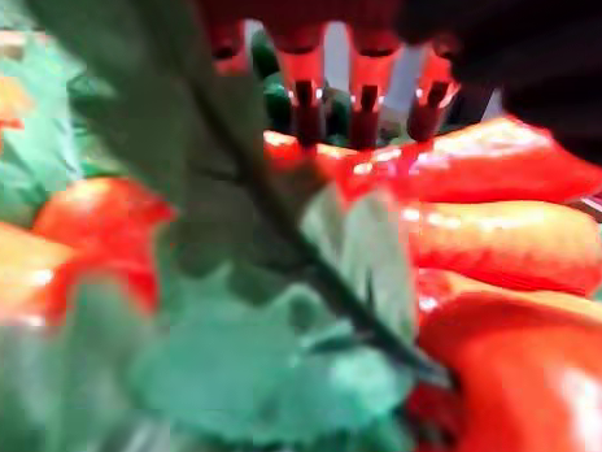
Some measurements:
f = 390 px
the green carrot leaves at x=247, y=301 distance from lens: 0.077 m
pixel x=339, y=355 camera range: 0.071 m
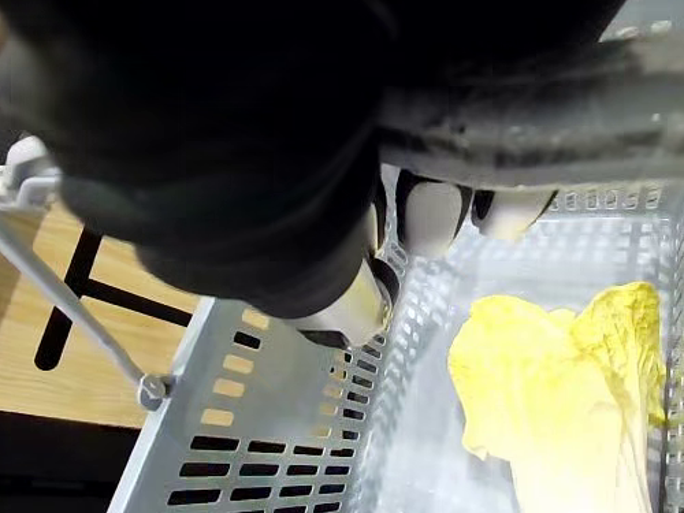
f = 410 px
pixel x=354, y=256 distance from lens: 0.076 m
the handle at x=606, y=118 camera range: 0.049 m
